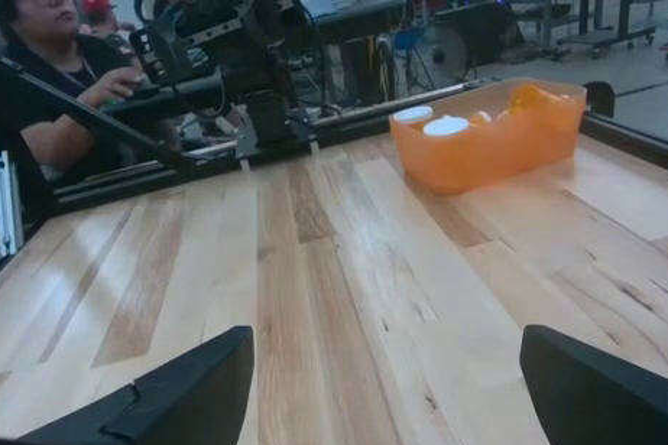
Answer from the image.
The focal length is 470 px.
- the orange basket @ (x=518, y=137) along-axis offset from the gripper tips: 0.402 metres
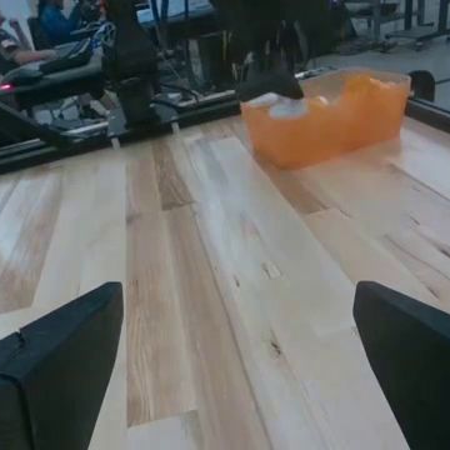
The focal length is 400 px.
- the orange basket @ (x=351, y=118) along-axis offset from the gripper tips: 0.402 metres
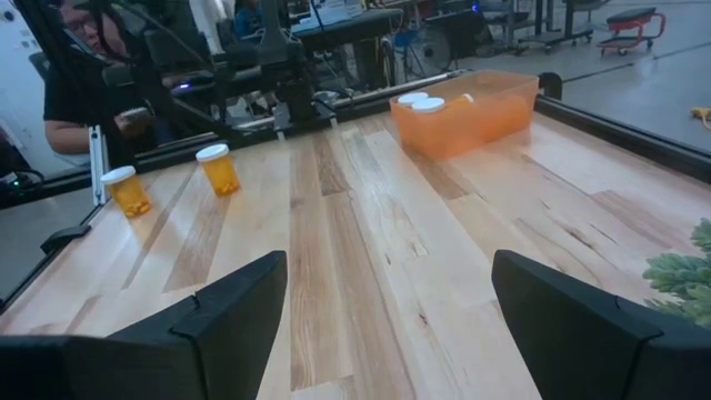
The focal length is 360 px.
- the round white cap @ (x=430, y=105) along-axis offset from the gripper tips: 0.414 metres
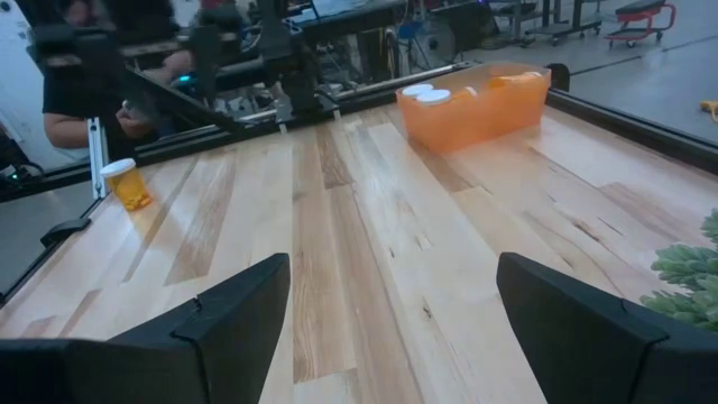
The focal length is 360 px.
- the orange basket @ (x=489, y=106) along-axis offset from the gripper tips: 0.399 metres
